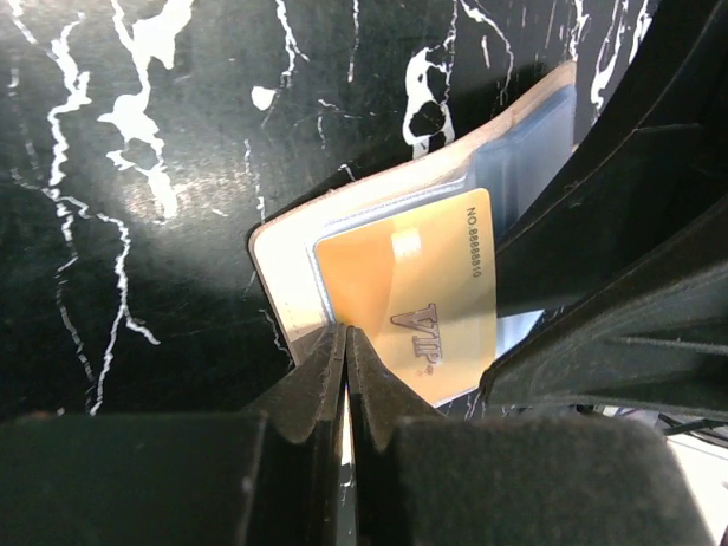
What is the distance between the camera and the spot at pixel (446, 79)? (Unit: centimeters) Roughly 15.2 cm.
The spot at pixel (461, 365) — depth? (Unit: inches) Roughly 6.7 in.
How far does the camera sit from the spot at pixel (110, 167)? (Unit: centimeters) Roughly 9.2 cm.
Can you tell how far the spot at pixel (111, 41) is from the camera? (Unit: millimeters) Roughly 86 mm.
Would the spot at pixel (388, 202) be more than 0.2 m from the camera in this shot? No.
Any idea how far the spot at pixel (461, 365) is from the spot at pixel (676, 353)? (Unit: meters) Roughly 0.066 m.
